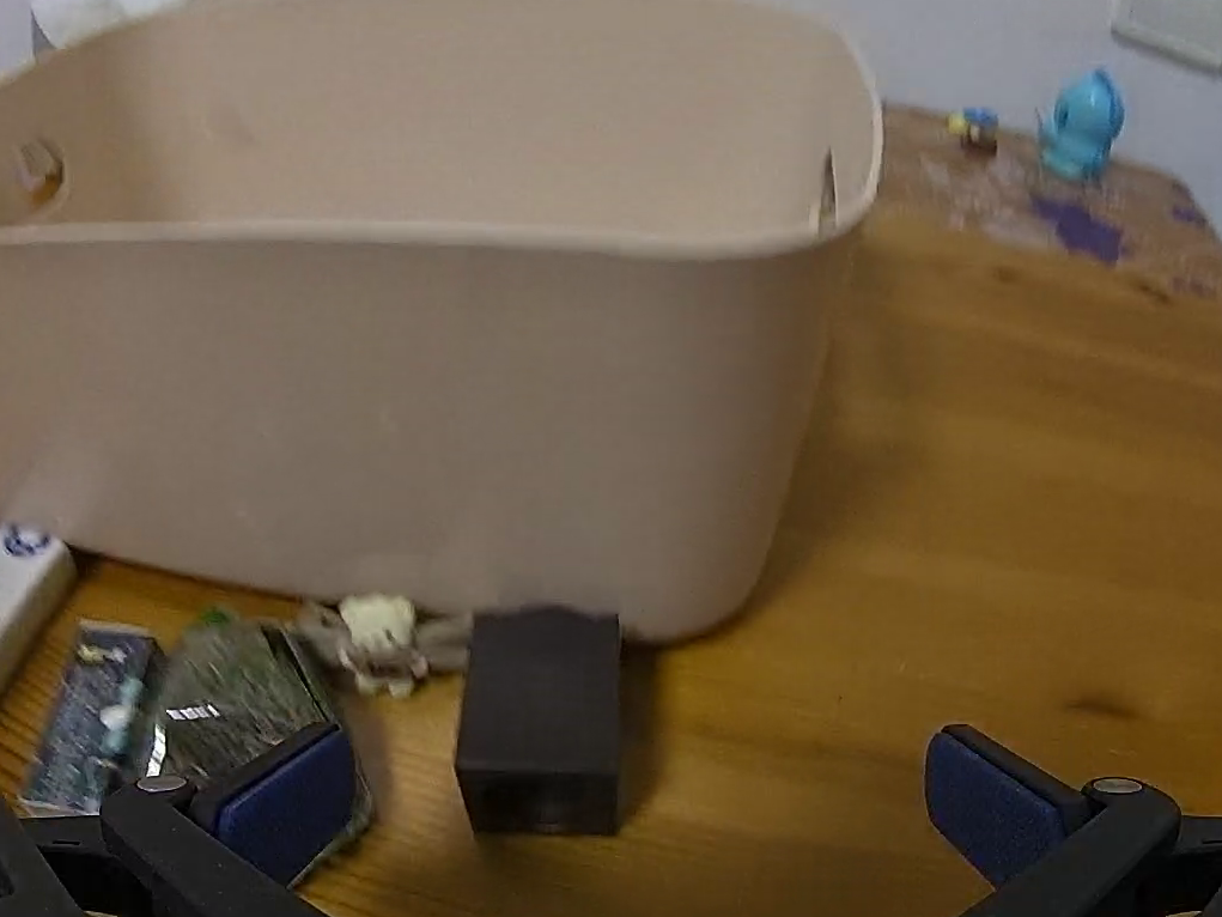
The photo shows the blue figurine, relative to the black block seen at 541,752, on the right.
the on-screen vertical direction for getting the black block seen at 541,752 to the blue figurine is up
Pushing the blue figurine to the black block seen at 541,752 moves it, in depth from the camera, closer
